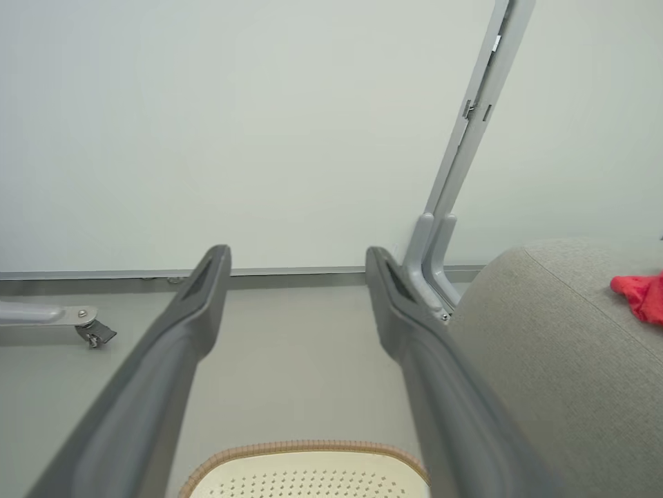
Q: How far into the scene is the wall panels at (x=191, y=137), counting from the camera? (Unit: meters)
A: about 0.575 m
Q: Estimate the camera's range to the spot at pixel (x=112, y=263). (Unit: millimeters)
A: about 656 mm
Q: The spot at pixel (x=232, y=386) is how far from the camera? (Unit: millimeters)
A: about 602 mm
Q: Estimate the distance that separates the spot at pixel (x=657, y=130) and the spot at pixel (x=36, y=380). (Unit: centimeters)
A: about 152.3 cm
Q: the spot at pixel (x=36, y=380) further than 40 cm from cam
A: yes
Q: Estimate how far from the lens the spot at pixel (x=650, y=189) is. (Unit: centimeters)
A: about 106.1 cm
